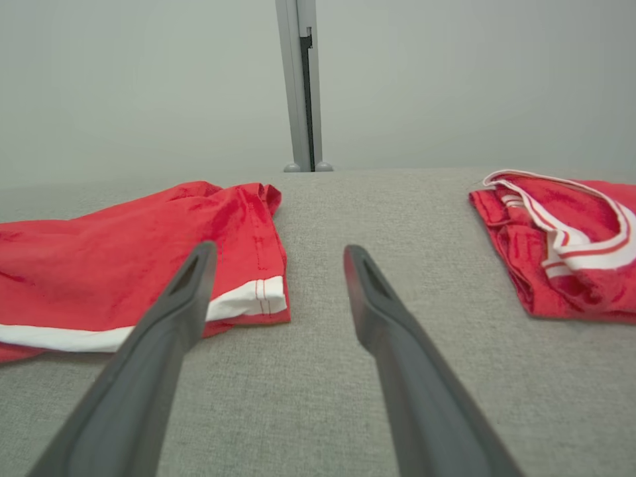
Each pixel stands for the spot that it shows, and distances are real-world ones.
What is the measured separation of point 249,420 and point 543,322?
193 mm

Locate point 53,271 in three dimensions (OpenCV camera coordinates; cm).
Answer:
(-18.6, 2.4, 20.8)

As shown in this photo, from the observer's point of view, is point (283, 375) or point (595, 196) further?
point (595, 196)

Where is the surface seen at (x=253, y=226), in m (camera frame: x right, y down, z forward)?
(-0.054, -0.011, 0.265)

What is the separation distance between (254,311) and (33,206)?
1.356 ft

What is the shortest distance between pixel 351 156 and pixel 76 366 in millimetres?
614

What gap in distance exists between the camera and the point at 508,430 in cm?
17.1

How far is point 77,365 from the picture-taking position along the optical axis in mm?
201

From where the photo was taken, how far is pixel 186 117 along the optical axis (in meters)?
0.678

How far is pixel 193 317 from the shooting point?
80 millimetres

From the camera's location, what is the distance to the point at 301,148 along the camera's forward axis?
2.299 feet

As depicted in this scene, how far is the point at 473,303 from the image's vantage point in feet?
0.762

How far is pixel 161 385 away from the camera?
6.2 cm

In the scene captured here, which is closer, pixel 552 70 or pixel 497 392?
pixel 497 392

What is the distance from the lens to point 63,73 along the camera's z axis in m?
0.644

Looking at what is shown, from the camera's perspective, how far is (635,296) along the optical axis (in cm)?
20.5

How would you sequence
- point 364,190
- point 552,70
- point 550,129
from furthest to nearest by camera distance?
point 550,129 → point 552,70 → point 364,190

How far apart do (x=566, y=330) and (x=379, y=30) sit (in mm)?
544

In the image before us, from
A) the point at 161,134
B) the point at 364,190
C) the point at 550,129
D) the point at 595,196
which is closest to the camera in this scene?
the point at 595,196

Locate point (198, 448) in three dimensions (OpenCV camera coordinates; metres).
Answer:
(-0.063, 0.112, 0.166)

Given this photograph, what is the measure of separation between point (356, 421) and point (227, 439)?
69 mm

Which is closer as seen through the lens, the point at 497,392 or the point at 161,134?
the point at 497,392

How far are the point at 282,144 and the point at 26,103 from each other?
63.5cm
